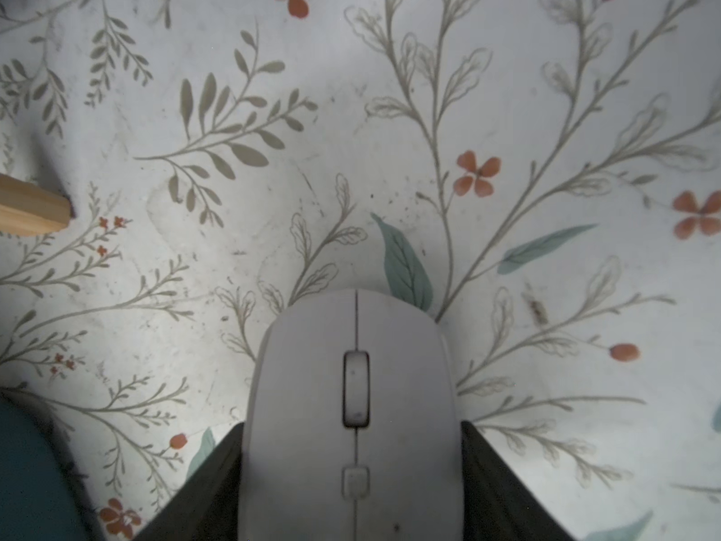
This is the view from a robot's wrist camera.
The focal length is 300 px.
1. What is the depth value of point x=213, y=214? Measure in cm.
~10.9 centimetres
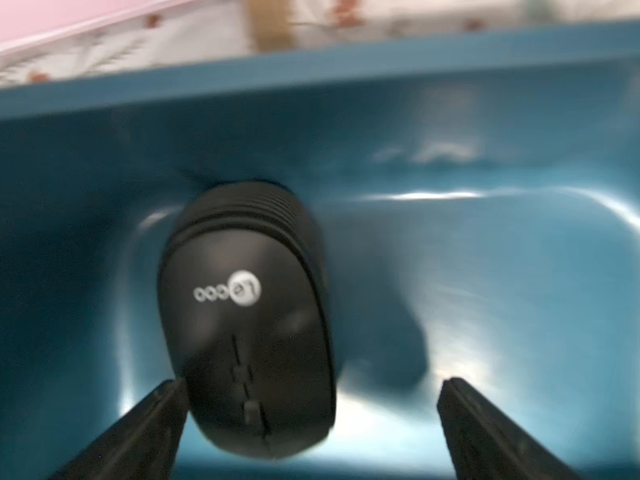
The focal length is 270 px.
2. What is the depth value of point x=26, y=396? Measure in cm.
~8.5 centimetres
